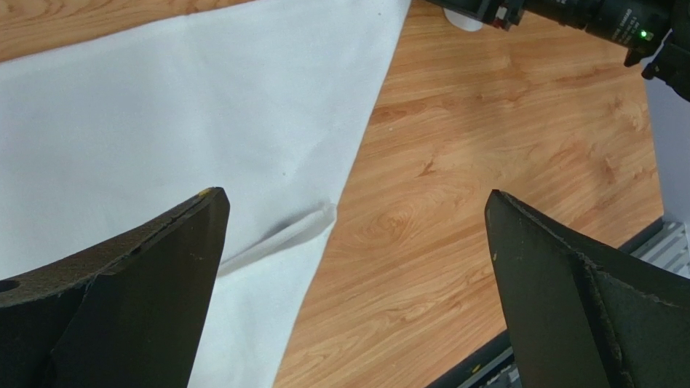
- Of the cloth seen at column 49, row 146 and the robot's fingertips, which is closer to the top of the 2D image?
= the cloth seen at column 49, row 146
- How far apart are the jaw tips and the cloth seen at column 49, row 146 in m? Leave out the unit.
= 0.233
